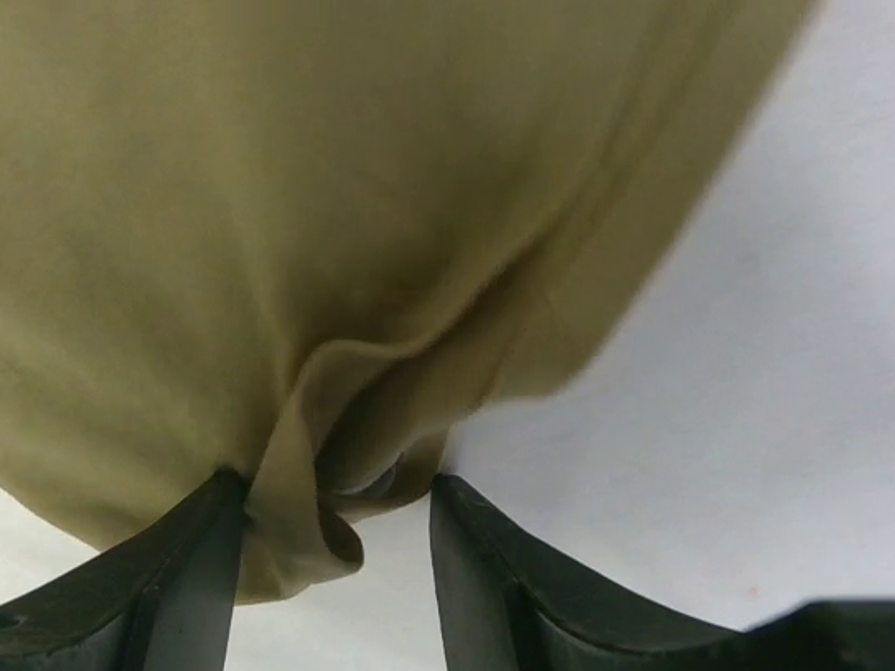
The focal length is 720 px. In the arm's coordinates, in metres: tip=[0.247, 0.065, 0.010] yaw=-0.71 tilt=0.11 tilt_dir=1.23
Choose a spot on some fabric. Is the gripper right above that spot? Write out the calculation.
Fabric: at (195, 238)
Spot straight below the gripper: (332, 482)
Gap right in the image ≈ -0.020 m
Gap up in the image ≈ 0.059 m
Image right, in the arm's axes = (cos(yaw), sin(yaw)) = (cos(-0.71), sin(-0.71)) = (0.758, -0.652)
Image up, in the arm's axes = (-sin(yaw), cos(yaw)) = (0.652, 0.758)
Move = gap right × image right + gap up × image up = -0.020 × (0.758, -0.652) + 0.059 × (0.652, 0.758) = (0.023, 0.058) m
New position = tip + move = (0.247, 0.065) + (0.023, 0.058) = (0.270, 0.123) m
Distance to move = √(0.023² + 0.058²) = 0.062 m
Lined up (within 0.02 m)? 0.062 ≥ 0.02, so no
